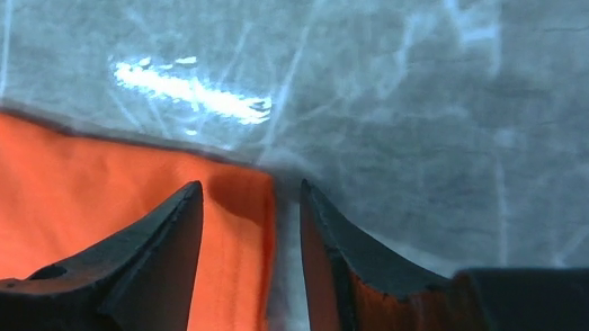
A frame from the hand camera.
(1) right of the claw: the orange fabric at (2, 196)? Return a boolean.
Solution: False
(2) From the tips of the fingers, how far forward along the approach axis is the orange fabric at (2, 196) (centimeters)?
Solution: 3.0 centimeters
